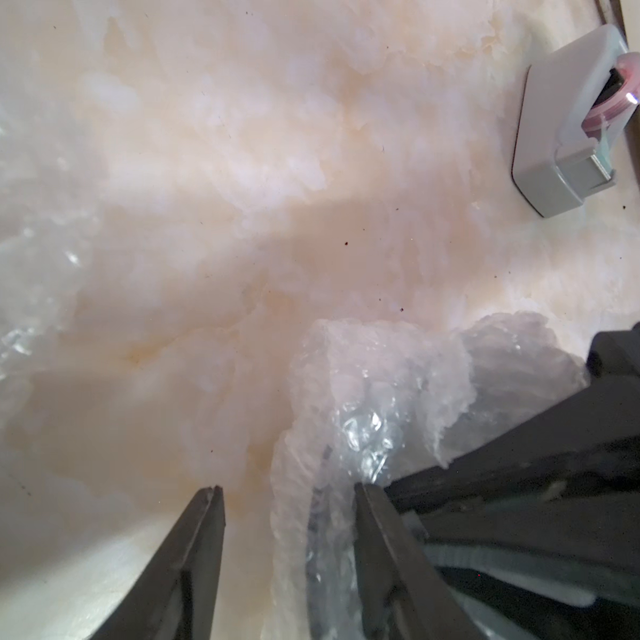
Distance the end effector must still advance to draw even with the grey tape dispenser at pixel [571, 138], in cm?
19.0 centimetres.
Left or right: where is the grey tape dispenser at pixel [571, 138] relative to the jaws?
Right.
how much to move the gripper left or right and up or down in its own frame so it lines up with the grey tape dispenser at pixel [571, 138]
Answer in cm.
18.4 centimetres right, 7.7 centimetres up.
